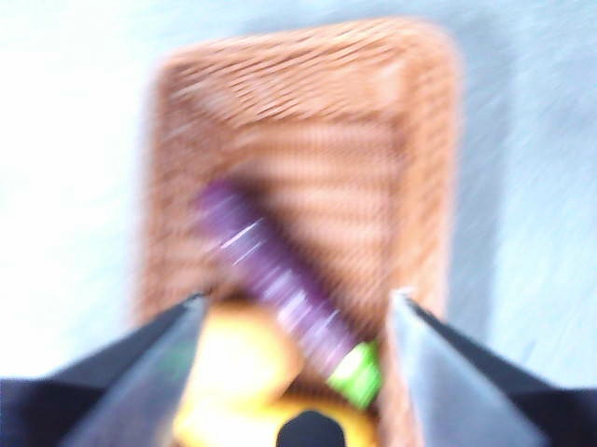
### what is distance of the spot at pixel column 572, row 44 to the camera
around 23.2 cm

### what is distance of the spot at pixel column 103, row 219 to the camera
around 38.8 cm

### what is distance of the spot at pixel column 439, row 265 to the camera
around 20.0 cm

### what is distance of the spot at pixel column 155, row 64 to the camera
around 36.5 cm

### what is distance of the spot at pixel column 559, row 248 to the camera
around 23.3 cm

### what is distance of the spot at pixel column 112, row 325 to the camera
around 38.0 cm

